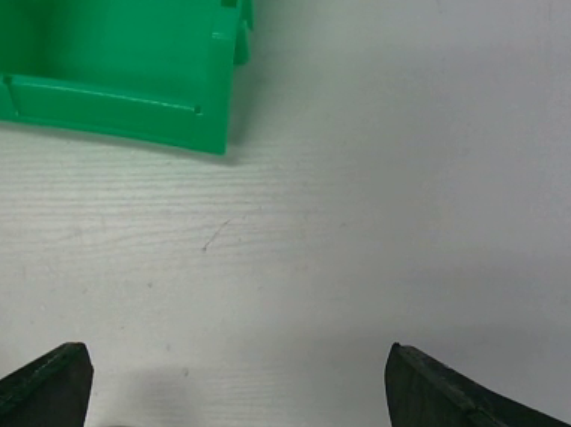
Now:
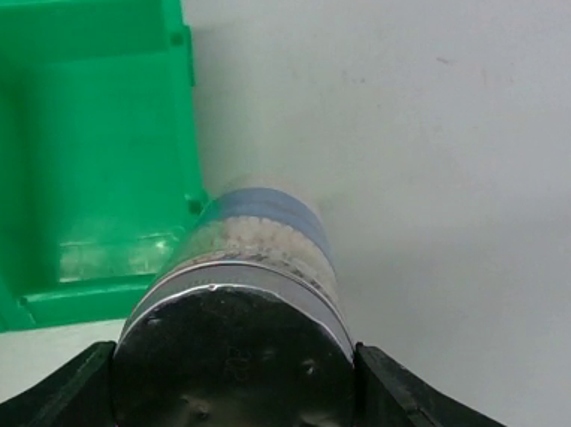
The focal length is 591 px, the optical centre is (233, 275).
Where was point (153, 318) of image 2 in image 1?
moved
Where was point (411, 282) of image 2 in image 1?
[488, 178]
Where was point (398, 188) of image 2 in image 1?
[501, 57]
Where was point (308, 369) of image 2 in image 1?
moved
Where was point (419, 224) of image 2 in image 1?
[516, 108]
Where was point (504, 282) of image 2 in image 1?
out of view
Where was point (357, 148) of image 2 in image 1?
out of view
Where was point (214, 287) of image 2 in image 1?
moved
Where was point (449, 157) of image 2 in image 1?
out of view
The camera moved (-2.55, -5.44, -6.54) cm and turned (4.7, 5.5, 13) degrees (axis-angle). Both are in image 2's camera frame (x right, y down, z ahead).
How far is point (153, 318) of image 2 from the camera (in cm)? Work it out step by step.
Same point in image 1: it moved, so can't triangulate
Depth by eye ≈ 12.6 cm
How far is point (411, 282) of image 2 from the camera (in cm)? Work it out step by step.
Same point in image 1: (488, 178)
Lens distortion: small
Corrected for the turn = (488, 178) rotated by (-4.7, -5.5, -13) degrees = (399, 183)
Parallax in y = 183 − 282 = -99 px
Pixels from centre = 183 − 275 = -92 px
Depth = (focal length × move down − pixels from centre × move ahead) / parallax = (591 × (-5.44) − (-92) × (-6.54)) / (-99) = (-3215.04 − 601.68) / (-99) = -3816.72 / (-99) = 38.6 cm
